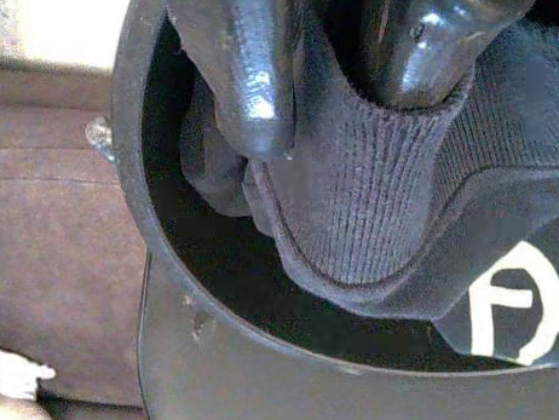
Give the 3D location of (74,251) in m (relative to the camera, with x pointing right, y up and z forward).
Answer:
(-0.221, -0.044, 0.540)

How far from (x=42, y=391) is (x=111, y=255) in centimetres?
32.4

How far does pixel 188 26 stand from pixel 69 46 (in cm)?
77.6

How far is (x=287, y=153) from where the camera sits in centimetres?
8.6

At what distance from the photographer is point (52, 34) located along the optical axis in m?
0.730

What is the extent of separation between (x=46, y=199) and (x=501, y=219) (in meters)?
0.509

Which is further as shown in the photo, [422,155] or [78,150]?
[78,150]

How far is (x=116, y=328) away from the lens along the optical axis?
0.601 metres

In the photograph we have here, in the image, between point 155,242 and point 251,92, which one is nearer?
point 251,92

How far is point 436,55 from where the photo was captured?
62 millimetres

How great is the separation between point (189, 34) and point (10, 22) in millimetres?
809

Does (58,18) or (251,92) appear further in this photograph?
(58,18)

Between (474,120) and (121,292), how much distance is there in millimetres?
534

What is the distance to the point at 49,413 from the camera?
0.733m

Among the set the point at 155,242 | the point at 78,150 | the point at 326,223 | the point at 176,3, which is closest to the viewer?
the point at 176,3

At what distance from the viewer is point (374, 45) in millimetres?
66

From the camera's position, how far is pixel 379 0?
0.064 metres

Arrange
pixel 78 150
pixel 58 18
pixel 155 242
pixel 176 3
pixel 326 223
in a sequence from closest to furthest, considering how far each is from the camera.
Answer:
pixel 176 3 → pixel 326 223 → pixel 155 242 → pixel 78 150 → pixel 58 18

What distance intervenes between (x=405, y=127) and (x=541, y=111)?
1.14 inches

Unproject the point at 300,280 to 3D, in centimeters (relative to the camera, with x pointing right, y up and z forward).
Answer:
(0.5, -1.6, 10.9)

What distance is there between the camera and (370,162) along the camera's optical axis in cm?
7.6

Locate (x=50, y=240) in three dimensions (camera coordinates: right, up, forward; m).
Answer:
(-0.245, -0.032, 0.537)

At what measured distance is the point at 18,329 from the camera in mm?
623
